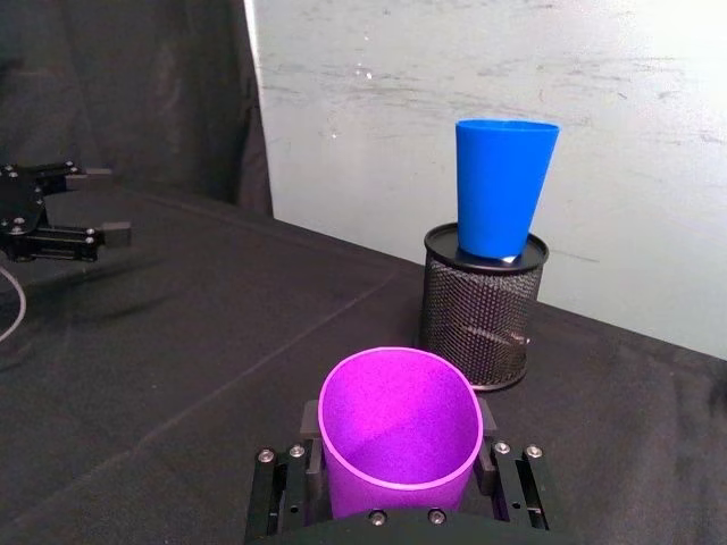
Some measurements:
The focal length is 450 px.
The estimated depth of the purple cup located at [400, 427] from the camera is 172 mm.
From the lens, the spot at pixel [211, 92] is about 893 mm away.
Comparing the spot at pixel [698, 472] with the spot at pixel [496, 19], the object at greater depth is the spot at pixel [496, 19].
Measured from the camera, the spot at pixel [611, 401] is 313 mm away.
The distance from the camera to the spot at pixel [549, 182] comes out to 659 mm.
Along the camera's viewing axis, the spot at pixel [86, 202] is 712 mm out.
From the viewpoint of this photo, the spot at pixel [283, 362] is 345 mm away.
